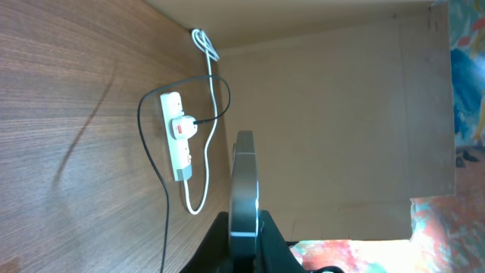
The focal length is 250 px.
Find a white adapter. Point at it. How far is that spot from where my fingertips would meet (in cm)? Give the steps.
Where the fingertips would meet: pixel (240, 224), depth ≈ 9.5 cm
White adapter: pixel (180, 128), depth ≈ 52.2 cm
Ahead = object depth − fingertip depth = 52.2 − 9.5 = 42.7 cm
Right of the fingertips ≈ -13.1 cm
Down from the fingertips ≈ -5.2 cm
Straight-line distance = √(ahead² + right² + down²) = √(42.7² + (-13.1)² + (-5.2)²) = 45.0 cm
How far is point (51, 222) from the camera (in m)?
0.286
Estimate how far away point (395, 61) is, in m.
0.784
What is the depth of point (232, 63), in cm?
91.7
